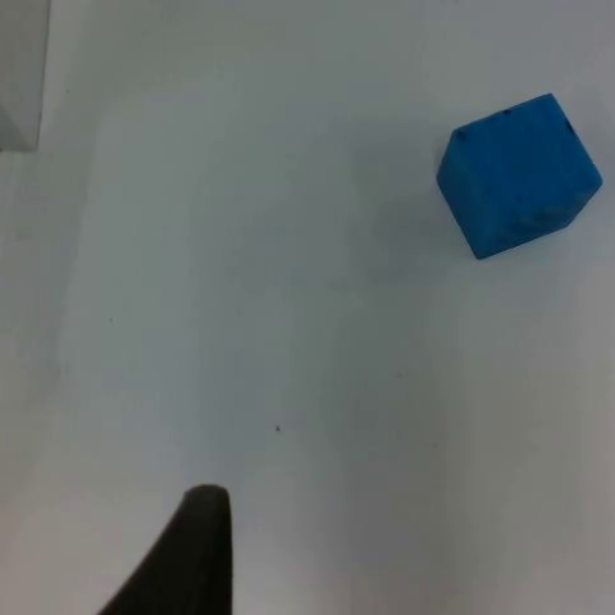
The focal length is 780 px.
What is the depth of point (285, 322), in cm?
38.7
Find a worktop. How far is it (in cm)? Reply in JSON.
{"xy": [303, 320], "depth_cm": 38.7}
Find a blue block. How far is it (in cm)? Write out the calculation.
Position in the image: (519, 174)
Edge pixels: (448, 203), (584, 148)
Size in the image = √((584 - 448)² + (203 - 148)²) = 147 px
True size ≈ 6.8 cm
Distance from the camera = focal length × true size / size in the image = 780 × 6.8 / 147 = 36.1 cm
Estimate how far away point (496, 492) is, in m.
0.357
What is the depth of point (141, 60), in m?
0.438
